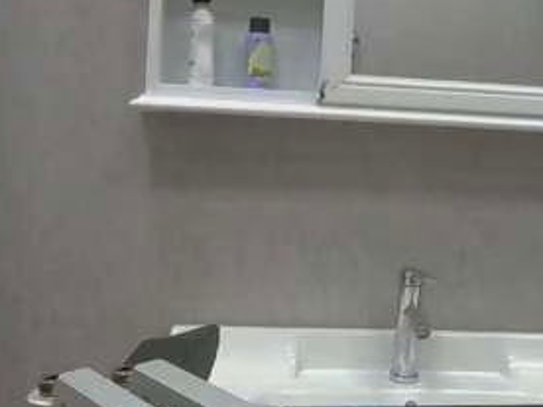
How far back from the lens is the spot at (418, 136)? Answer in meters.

1.34 m

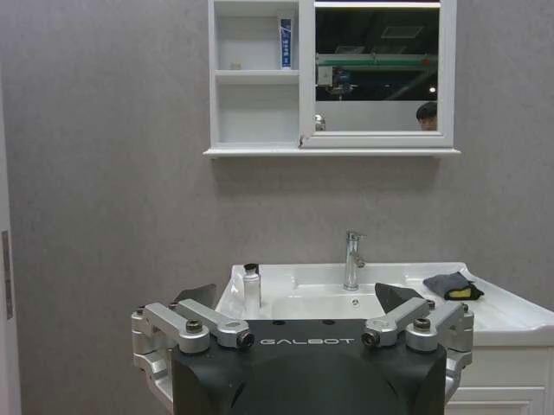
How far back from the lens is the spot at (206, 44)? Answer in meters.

1.12 m

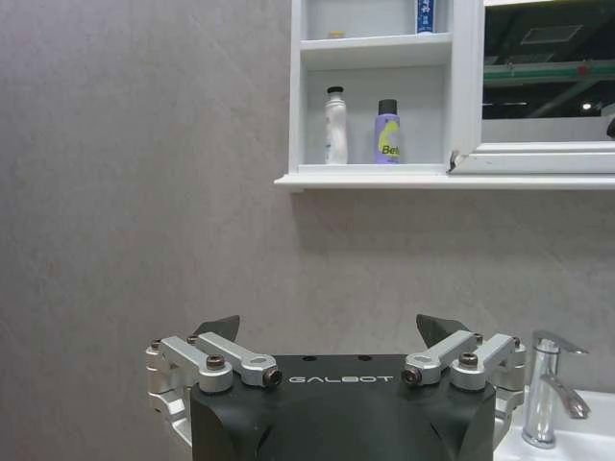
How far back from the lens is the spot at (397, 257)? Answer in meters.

0.74 m

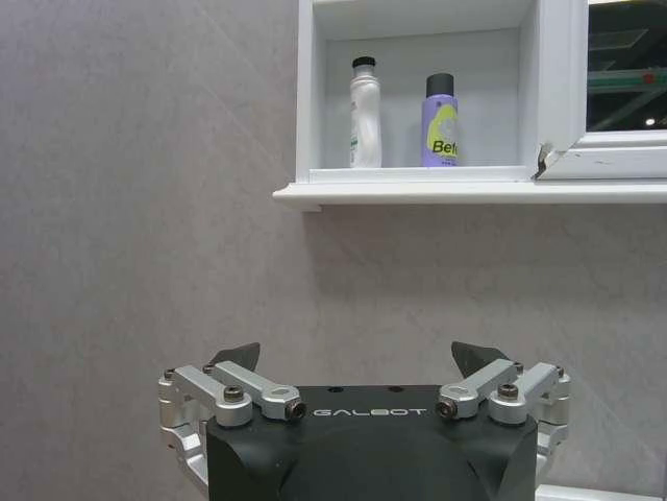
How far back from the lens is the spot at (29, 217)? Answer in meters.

0.70 m

